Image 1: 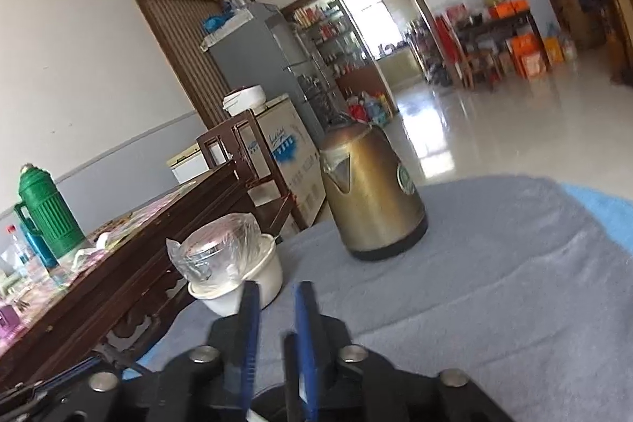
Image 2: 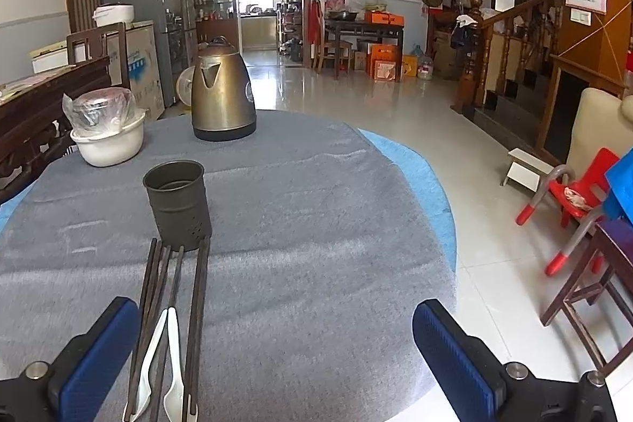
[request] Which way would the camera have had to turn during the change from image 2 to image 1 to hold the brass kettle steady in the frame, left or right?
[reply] Right
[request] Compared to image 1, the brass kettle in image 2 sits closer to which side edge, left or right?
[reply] Left
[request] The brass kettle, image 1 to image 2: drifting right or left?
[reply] Left
